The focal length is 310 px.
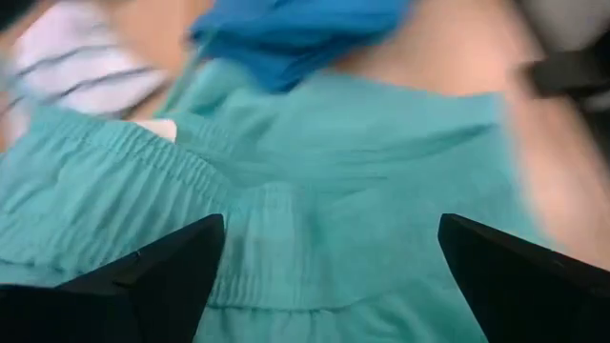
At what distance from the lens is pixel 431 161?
17.8 cm

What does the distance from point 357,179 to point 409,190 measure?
0.029m

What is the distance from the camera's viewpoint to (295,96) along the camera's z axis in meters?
0.196

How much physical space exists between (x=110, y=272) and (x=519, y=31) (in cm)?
31.0

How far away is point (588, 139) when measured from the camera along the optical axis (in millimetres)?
214

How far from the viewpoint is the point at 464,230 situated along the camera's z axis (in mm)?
91

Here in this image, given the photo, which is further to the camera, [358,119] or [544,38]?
[544,38]

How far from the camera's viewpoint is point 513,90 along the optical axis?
0.741 feet

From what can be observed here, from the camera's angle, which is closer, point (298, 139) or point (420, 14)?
point (298, 139)

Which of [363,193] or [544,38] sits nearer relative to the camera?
[363,193]

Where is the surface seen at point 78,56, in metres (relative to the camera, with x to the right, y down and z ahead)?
(-0.155, -0.080, 0.207)

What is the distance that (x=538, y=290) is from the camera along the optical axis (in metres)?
0.068

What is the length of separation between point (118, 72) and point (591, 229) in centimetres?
32.8

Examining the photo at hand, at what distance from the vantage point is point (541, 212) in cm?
19.9

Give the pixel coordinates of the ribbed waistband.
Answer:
[286, 219]

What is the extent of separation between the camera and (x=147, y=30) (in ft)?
0.740

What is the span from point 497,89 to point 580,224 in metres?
0.106

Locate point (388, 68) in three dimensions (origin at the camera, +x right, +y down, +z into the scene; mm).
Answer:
(60, -78, 226)
